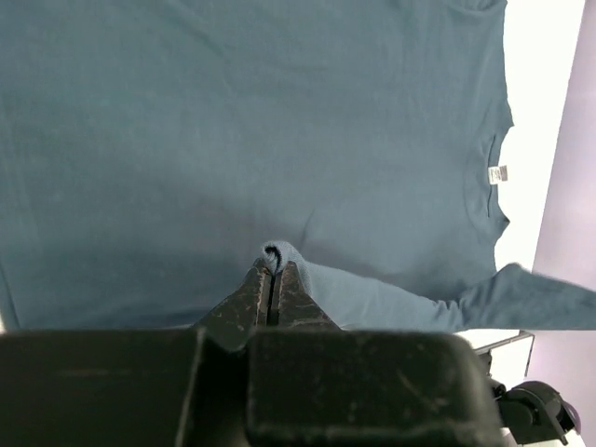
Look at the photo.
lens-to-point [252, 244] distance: 33 centimetres
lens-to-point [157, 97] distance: 26 centimetres
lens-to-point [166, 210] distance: 28 centimetres
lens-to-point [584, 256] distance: 70 centimetres
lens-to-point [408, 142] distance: 43 centimetres
